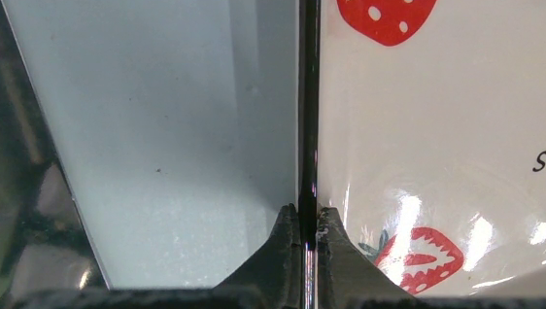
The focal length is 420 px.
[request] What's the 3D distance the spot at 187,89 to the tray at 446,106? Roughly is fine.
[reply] 9 cm
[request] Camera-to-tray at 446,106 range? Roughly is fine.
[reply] 15 cm
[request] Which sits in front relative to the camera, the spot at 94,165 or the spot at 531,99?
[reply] the spot at 94,165
